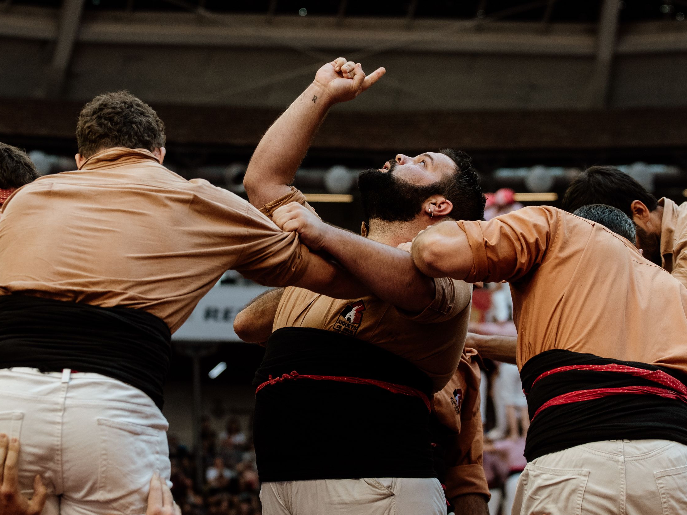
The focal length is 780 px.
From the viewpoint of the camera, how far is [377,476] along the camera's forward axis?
7.95ft

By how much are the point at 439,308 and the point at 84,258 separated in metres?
1.09

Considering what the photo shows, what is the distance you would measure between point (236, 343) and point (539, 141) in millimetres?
6281

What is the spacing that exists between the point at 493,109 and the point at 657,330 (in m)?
10.6

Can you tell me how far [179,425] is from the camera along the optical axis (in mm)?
15772

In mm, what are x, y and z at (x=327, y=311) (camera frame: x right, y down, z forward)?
(-54, 186, 2658)

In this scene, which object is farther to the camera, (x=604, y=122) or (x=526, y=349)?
(x=604, y=122)

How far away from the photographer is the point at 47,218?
6.70 feet

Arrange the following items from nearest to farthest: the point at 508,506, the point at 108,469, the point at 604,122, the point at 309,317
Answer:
the point at 108,469 → the point at 309,317 → the point at 508,506 → the point at 604,122

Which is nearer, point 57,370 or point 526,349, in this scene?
point 57,370

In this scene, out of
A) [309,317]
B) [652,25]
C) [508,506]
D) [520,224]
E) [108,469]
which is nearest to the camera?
[108,469]

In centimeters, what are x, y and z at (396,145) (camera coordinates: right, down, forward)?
(79, -166, 1152)

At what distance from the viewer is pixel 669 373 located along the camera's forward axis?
2157 millimetres

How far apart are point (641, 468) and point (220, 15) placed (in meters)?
12.7

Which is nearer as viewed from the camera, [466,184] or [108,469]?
[108,469]

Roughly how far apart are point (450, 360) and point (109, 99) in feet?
4.65

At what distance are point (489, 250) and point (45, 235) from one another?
1.21 meters

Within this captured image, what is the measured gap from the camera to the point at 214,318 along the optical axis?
38.2 ft

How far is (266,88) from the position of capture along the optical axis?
13494 mm

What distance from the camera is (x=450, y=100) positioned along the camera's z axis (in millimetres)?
13550

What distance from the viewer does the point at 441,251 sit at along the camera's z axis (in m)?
2.23

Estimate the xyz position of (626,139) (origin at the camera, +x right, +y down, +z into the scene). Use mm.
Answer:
(4020, -1681, 11087)

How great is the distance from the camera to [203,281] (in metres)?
2.17
